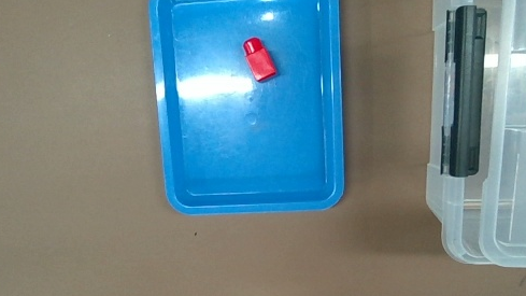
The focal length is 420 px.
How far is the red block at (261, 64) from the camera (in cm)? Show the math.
True span ≈ 6.3 cm
Opposite edges: (248, 38), (269, 79)
Apparent span = sqrt((269 - 248)^2 + (79 - 38)^2) = 46 px
Distance = focal length * true span / apparent span = 420 * 6.3 / 46 = 57.5 cm
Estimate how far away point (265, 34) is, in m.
0.605
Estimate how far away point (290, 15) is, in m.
0.599
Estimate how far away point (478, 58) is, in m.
0.435
